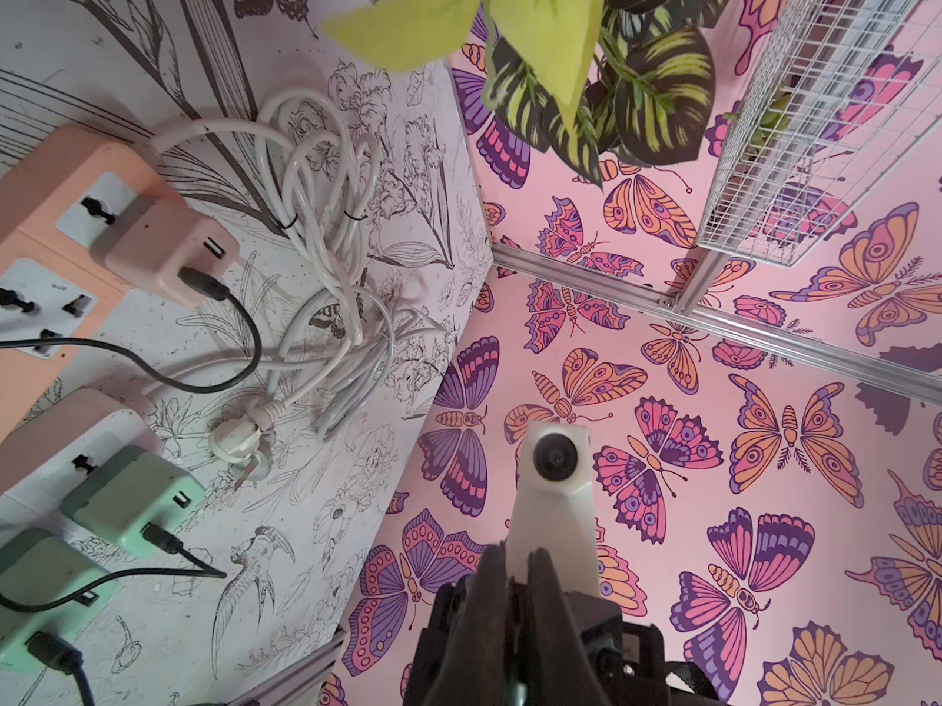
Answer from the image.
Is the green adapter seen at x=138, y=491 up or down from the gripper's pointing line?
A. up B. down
B
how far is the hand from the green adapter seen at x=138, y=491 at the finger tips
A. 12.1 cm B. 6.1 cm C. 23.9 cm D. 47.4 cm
C
